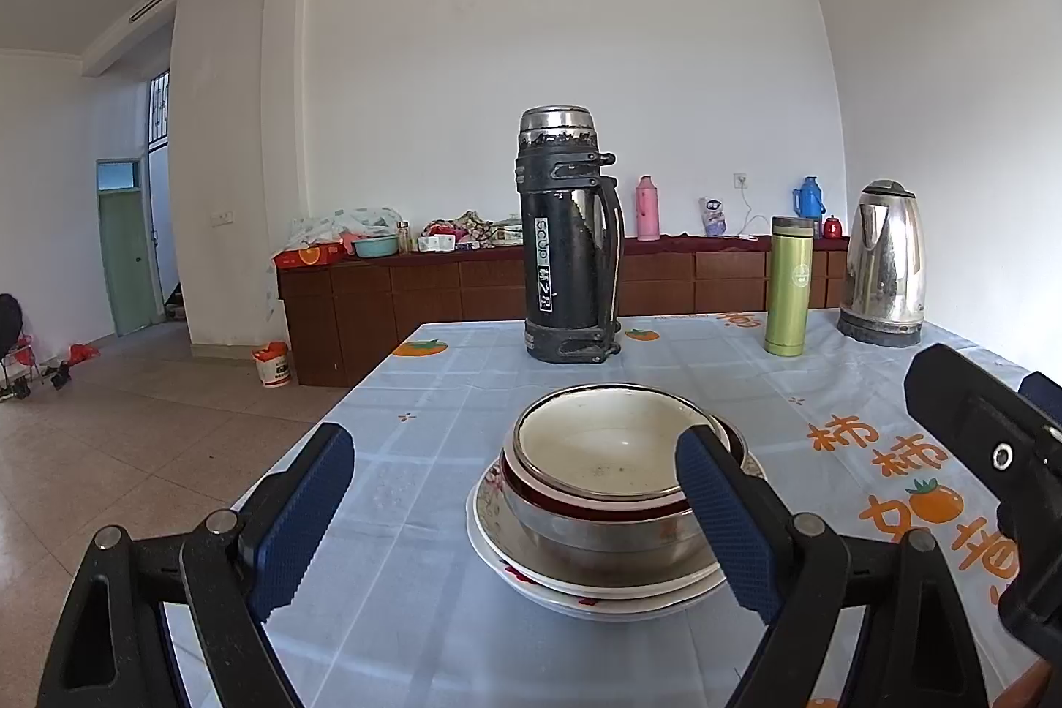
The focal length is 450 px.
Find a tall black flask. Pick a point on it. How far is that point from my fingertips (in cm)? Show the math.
Where the fingertips would meet: pixel (511, 422), depth ~ 13.1 cm
Tall black flask: pixel (570, 240), depth ~ 55.2 cm
Ahead = object depth - fingertip depth = 55.2 - 13.1 = 42.1 cm
Right of the fingertips ~ 7.3 cm
Down from the fingertips ~ -11.4 cm
Straight-line distance = sqrt(ahead**2 + right**2 + down**2) = sqrt(42.1**2 + 7.3**2 + (-11.4)**2) = 44.2 cm
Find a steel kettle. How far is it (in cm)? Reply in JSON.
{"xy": [885, 266], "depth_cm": 50.6}
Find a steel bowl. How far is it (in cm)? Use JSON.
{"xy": [581, 526], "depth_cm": 16.5}
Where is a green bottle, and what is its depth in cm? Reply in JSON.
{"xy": [790, 288], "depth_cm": 51.2}
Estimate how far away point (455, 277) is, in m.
2.353
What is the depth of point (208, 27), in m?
2.638
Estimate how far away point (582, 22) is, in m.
2.306
